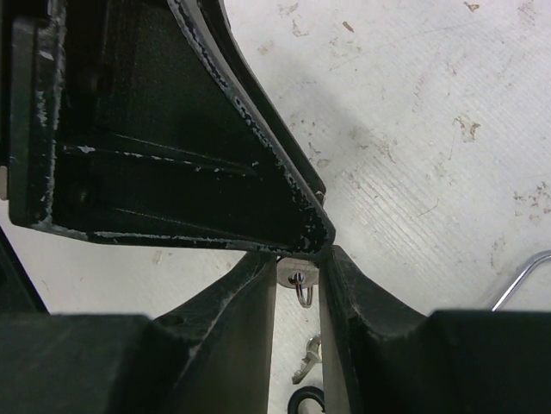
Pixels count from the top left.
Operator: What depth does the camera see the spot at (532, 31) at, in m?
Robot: 0.250 metres
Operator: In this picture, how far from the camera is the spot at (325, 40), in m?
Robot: 0.296 metres
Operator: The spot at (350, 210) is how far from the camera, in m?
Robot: 0.271 metres
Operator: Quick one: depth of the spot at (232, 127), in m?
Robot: 0.107 metres
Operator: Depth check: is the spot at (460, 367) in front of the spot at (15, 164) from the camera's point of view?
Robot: Yes
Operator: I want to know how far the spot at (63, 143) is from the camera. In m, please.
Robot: 0.097 metres
